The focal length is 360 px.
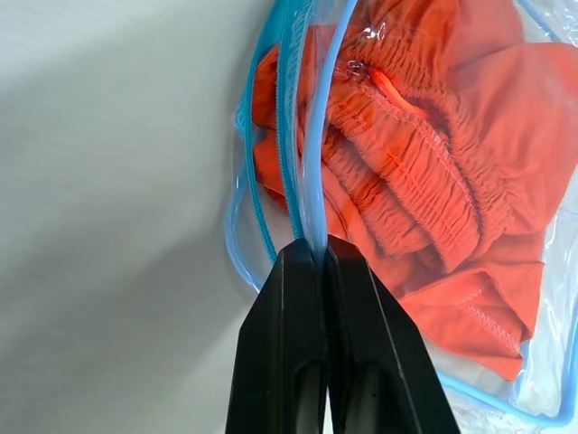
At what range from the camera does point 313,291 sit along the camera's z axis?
6.9 centimetres

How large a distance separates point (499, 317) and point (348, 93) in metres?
0.116

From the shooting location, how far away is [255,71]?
0.124m

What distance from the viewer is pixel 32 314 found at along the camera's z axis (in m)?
0.107

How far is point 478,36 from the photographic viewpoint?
14.9 cm

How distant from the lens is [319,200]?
0.293ft

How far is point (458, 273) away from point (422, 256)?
1.9 centimetres

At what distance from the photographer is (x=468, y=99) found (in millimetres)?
140

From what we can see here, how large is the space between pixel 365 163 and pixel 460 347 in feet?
0.305

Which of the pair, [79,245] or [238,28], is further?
[238,28]

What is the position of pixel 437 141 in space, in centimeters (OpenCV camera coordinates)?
(5.4, -2.6, 12.6)

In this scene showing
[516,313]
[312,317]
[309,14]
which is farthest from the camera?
[516,313]

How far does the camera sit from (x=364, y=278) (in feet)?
0.237

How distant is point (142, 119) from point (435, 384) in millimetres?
123

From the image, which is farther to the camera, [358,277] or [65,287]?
[65,287]

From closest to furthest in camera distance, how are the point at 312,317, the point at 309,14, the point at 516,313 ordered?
1. the point at 312,317
2. the point at 309,14
3. the point at 516,313

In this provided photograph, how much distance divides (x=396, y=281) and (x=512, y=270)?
0.057 meters

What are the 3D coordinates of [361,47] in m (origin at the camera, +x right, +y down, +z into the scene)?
(0.027, -0.059, 0.124)

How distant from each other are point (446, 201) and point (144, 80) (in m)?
0.120

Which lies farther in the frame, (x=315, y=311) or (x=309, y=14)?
(x=309, y=14)

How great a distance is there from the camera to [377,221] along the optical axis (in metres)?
0.124

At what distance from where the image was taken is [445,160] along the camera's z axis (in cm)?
12.5

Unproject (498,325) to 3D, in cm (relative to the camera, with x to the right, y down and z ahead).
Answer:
(9.2, 4.7, 15.3)
